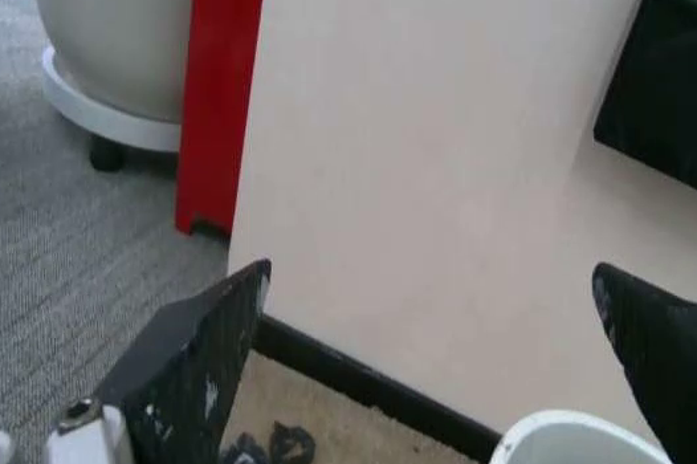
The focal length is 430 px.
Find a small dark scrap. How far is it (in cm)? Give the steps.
Position in the image: (290, 443)
Edges: (269, 447), (314, 447)
Size in pixels = 314 − 269 = 45 px
Physical size ≈ 5.9 cm
Depth = focal length × physical size ÷ size in pixels = 430 × 5.9 ÷ 45 = 56.4 cm
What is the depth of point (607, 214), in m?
0.52
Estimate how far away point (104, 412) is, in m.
0.07
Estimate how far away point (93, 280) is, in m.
0.65
